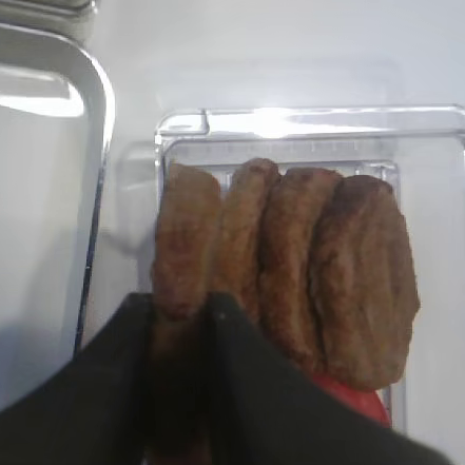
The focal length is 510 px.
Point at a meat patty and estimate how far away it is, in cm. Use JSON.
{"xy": [362, 273], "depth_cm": 20.8}
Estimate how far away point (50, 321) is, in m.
0.239
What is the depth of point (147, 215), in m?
0.245
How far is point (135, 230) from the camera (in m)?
0.245
